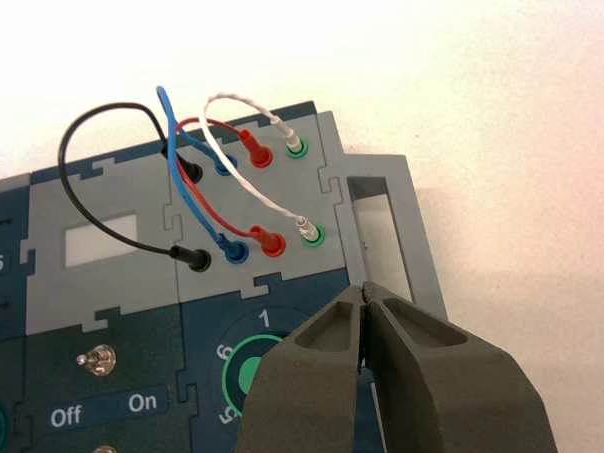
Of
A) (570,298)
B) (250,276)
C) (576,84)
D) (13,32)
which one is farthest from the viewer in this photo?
(13,32)

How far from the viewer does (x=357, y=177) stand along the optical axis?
0.817ft

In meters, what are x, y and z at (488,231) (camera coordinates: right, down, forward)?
(0.139, 0.004, 0.305)

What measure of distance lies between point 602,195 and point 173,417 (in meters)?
0.32

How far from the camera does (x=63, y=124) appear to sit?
42.7cm

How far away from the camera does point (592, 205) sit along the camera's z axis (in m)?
0.29

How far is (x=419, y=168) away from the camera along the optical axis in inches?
13.00

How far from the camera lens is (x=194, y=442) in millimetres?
234

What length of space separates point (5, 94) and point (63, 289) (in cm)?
29.2

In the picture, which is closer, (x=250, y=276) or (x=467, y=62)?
(x=250, y=276)

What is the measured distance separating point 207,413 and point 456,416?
0.20 meters

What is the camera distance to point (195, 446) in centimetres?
23.3

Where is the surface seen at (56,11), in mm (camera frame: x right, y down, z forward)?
(-260, -230, 472)

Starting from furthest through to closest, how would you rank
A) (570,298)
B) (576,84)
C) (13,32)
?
(13,32) → (576,84) → (570,298)

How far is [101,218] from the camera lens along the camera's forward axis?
0.29 m

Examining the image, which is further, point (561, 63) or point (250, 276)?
point (561, 63)

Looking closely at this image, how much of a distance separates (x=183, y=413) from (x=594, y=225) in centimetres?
29.7

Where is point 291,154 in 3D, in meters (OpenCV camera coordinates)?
(-0.006, -0.044, 0.261)

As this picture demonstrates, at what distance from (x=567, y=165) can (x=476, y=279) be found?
0.368ft

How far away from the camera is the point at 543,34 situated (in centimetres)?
33.4

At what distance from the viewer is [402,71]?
1.169 ft

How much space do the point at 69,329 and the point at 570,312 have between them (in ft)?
1.07

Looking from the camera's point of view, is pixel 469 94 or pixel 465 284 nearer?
pixel 465 284
